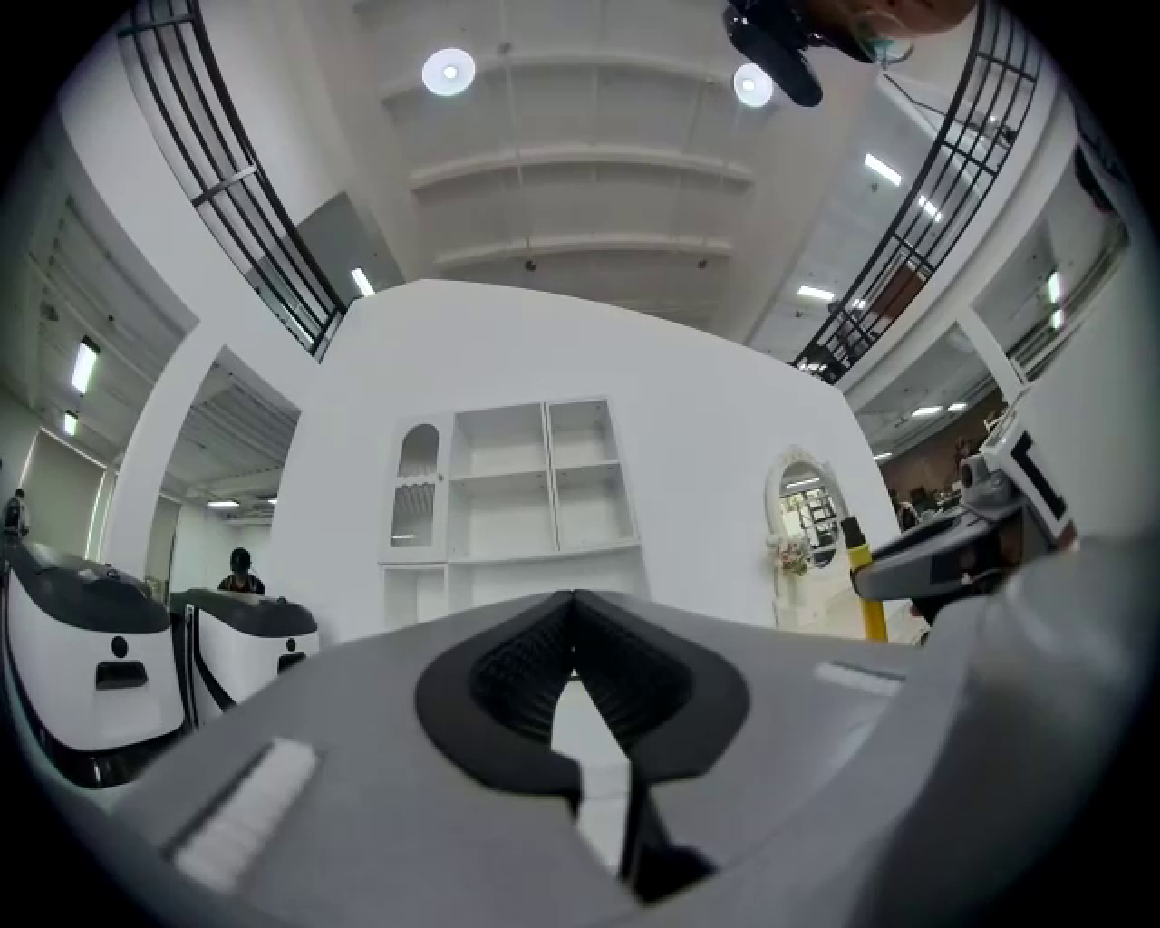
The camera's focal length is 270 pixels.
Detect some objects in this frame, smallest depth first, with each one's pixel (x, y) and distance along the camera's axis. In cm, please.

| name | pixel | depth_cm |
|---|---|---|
| white oval mirror | [807, 502] | 122.0 |
| white wall shelf | [497, 504] | 123.3 |

